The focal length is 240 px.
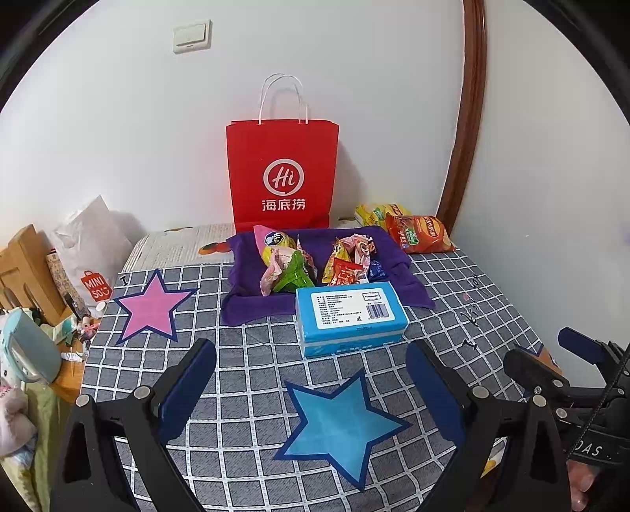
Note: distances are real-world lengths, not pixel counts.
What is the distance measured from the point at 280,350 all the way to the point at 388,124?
618 mm

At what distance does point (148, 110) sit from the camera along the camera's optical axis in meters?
0.376

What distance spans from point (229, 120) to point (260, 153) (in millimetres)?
155

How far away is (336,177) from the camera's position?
0.625m

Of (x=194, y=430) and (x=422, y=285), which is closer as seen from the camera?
(x=194, y=430)

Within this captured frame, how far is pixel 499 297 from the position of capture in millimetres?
450

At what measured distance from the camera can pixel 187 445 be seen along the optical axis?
210 millimetres

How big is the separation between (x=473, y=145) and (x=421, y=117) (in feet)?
0.686

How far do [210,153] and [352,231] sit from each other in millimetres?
397

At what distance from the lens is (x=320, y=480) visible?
19.9cm

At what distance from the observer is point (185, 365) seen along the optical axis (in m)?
0.082

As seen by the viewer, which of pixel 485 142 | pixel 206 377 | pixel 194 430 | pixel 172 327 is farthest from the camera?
pixel 485 142

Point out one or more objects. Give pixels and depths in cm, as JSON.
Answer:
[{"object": "yellow snack bag", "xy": [374, 210], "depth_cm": 61.0}, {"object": "checked tablecloth", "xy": [244, 354], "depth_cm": 33.0}, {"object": "blue tissue box", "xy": [350, 315], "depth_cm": 32.9}, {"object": "purple cloth", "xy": [252, 307], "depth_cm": 37.2}, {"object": "red paper bag", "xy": [282, 173], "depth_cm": 46.5}, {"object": "red chip bag", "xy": [419, 234], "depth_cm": 55.0}]

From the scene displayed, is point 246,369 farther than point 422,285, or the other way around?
point 422,285

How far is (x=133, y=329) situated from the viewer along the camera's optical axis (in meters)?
0.333

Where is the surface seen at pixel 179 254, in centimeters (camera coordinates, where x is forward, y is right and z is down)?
(50.2, -30.2, -4.4)

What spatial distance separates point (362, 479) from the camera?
0.657 ft

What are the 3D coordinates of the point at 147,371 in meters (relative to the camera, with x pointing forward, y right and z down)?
(0.279, -0.242, 0.146)
